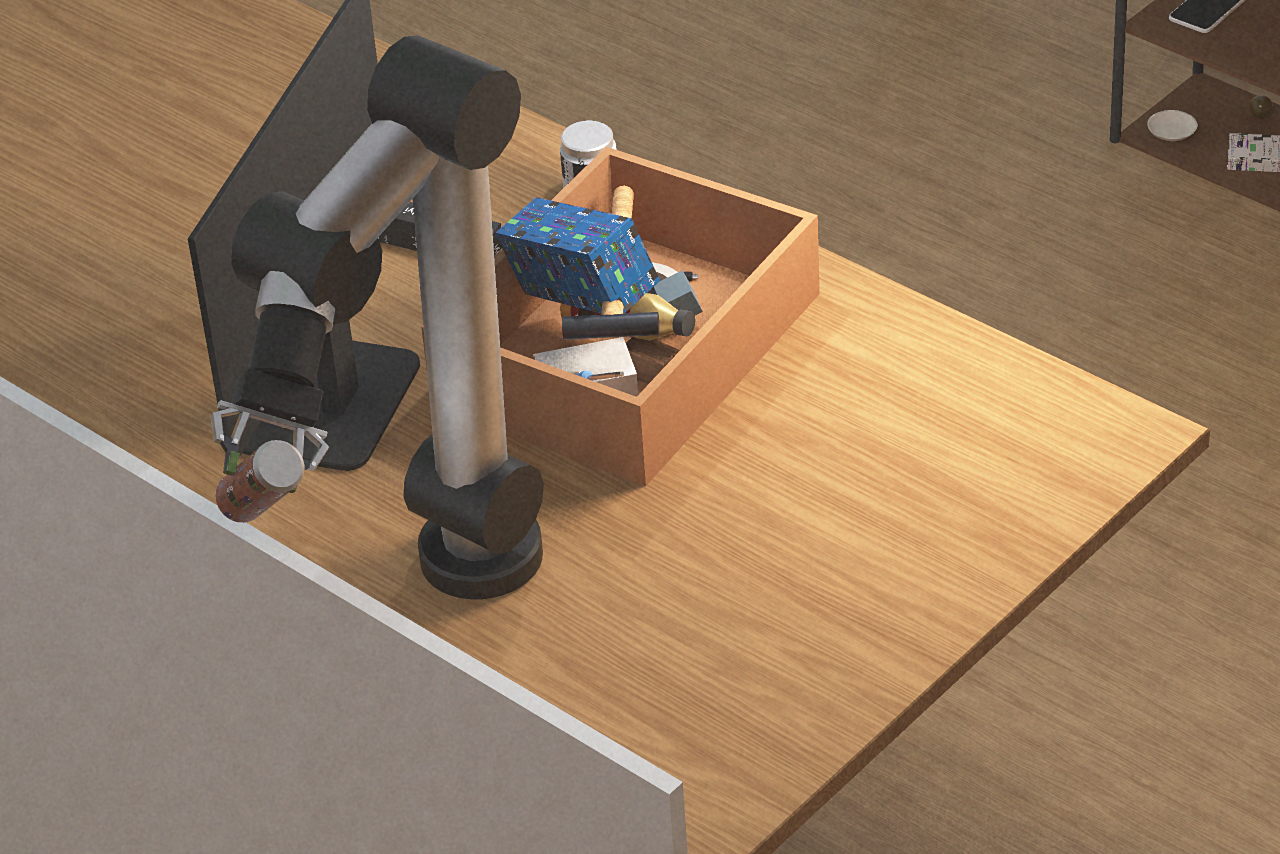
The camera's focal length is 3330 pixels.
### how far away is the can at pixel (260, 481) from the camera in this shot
Somewhere near 10.7 feet.

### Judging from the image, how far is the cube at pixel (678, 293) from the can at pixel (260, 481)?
Close to 2.8 feet.

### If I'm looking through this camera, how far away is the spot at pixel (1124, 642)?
Estimated at 15.7 feet.

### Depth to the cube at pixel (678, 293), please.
It's 13.0 feet away.

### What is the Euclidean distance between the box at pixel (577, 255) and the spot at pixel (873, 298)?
Just about 1.4 feet.

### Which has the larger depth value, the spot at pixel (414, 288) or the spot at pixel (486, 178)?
The spot at pixel (414, 288) lies farther out.

